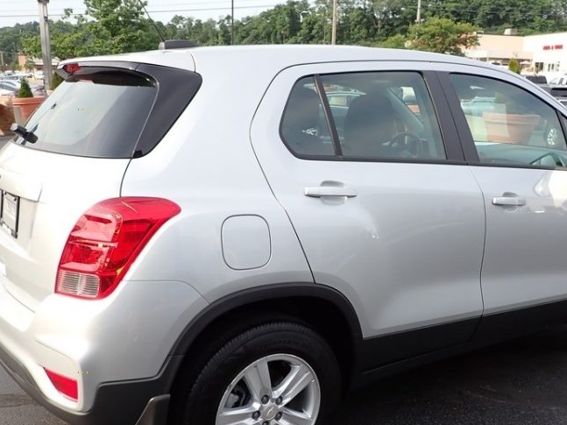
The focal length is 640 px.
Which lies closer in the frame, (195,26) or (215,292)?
(215,292)

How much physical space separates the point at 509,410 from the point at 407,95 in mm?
1785

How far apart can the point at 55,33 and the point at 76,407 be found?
66579 mm

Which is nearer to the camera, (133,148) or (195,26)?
(133,148)

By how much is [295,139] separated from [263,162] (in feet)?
0.69

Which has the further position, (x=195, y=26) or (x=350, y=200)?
(x=195, y=26)

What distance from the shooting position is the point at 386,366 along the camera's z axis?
3.00 metres

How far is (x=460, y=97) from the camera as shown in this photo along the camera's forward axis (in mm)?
3287

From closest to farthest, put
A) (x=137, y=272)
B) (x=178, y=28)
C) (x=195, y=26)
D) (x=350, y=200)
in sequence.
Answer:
(x=137, y=272)
(x=350, y=200)
(x=178, y=28)
(x=195, y=26)

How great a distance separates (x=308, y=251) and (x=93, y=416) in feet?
3.29

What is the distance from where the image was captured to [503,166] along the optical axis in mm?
3302

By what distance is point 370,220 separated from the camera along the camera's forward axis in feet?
9.03

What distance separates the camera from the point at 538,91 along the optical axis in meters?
3.68

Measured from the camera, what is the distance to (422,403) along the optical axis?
3488 millimetres

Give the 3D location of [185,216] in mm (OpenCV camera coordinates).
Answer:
(-351, 14, 2344)

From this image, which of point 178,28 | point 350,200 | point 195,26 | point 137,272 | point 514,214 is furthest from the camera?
point 195,26

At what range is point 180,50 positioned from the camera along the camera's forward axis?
294 centimetres

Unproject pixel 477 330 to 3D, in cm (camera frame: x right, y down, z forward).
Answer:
(101, 61, 326)

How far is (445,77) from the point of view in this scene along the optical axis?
327cm

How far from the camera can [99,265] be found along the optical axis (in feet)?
7.51

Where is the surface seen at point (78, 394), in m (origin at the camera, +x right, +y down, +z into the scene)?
(-0.73, 0.65, 2.31)

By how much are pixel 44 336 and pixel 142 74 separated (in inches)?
43.1

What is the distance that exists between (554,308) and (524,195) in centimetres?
77
